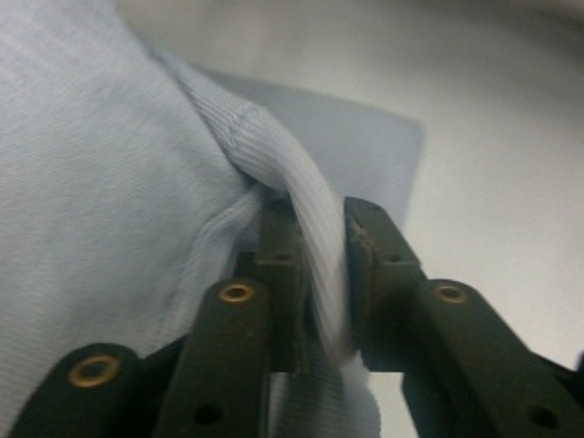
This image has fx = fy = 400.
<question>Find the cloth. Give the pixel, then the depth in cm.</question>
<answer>(41, 183), 11.8 centimetres</answer>
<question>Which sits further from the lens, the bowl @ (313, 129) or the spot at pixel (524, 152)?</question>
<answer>No bowl in view, so I can't say.</answer>
